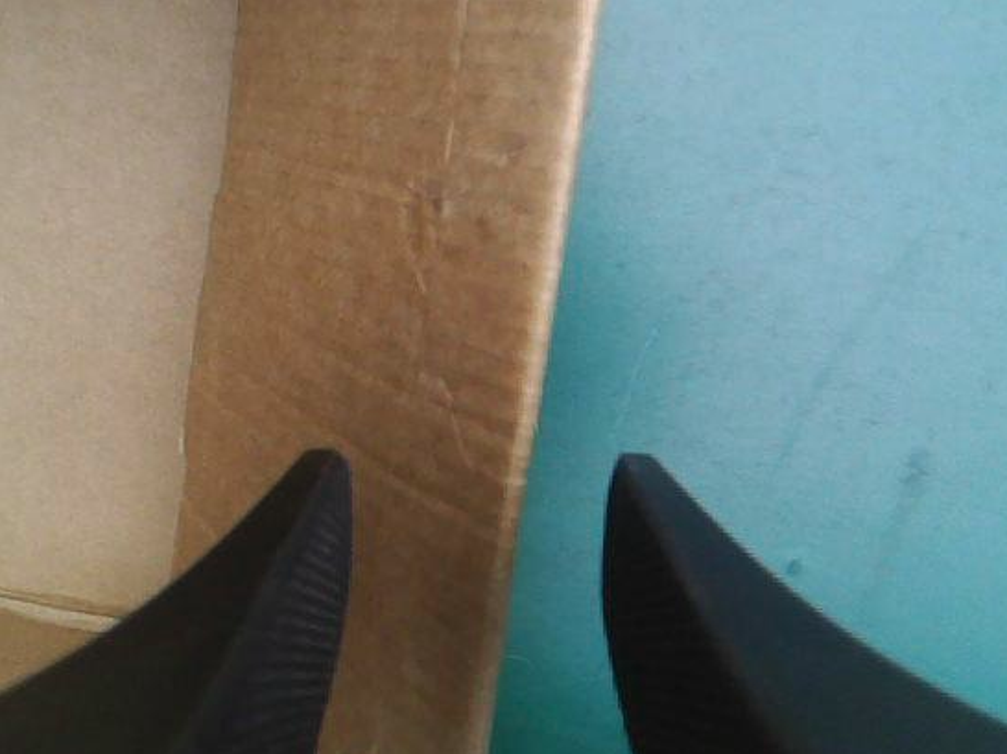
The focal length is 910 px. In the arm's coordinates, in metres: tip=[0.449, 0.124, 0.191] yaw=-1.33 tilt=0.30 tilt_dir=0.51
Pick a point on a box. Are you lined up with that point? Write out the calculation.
Box: at (200, 242)
Spot straight below the gripper: (476, 517)
Gap right in the image ~ -0.075 m
Gap up in the image ~ 0.032 m
Image right, in the arm's axes = (cos(yaw), sin(yaw)) = (cos(-1.33), sin(-1.33)) = (0.238, -0.971)
Image up, in the arm's axes = (-sin(yaw), cos(yaw)) = (0.971, 0.238)
Move = gap right * image right + gap up * image up = -0.075 * (0.238, -0.971) + 0.032 * (0.971, 0.238) = (0.013, 0.080) m
Target = tip + move = (0.449, 0.124) + (0.013, 0.080) = (0.462, 0.204) m
Distance to move = sqrt(0.013**2 + 0.080**2) = 0.081 m
Lined up (within 0.02 m)? 0.081 >= 0.02, so no
